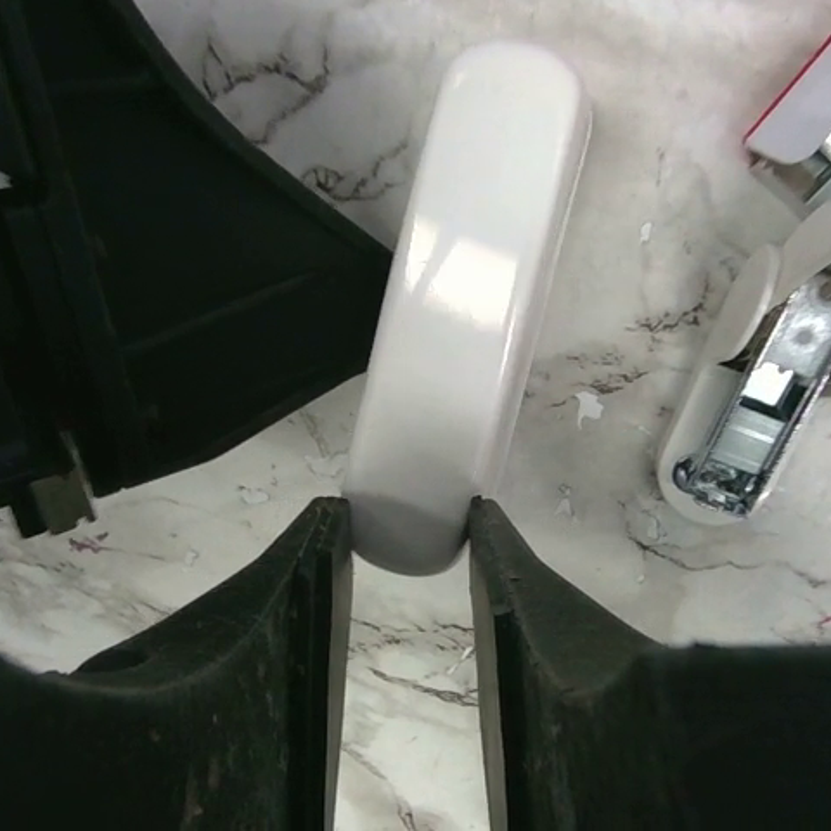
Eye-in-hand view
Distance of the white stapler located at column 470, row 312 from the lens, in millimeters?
Roughly 140 mm
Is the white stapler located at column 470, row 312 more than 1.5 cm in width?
Yes
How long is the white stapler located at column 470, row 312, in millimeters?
Roughly 100 mm
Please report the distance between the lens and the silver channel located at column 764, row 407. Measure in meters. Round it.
Roughly 0.16 m
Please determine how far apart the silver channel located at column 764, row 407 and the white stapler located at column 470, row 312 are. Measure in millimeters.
Roughly 70 mm
